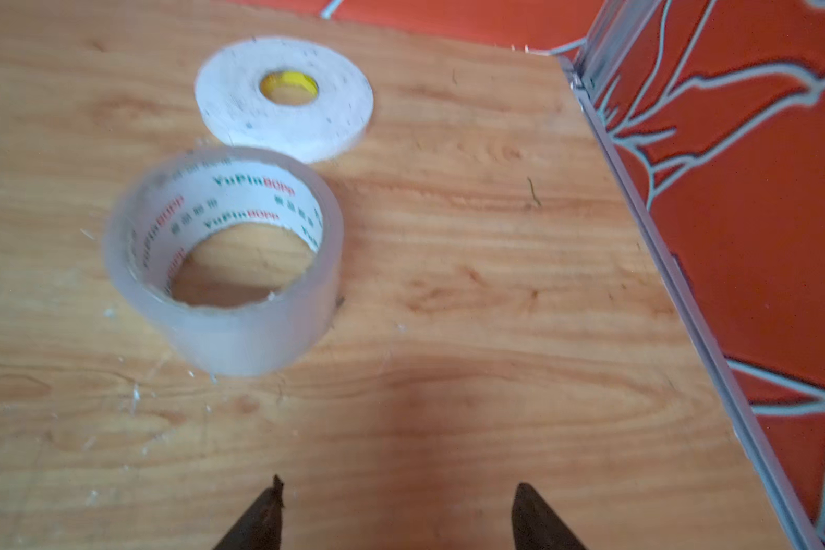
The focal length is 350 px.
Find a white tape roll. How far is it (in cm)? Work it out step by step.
Pixel: (283, 98)
Edges: (197, 77), (370, 116)
Span in pixels = sqrt((370 - 197)**2 + (116 - 77)**2) = 177 px
Real span ~ 12.5 cm
Distance = focal length * real span / span in pixels = 350 * 12.5 / 177 = 24.7 cm
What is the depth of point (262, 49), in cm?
27.6
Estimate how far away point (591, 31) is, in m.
0.406
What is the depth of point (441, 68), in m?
0.332
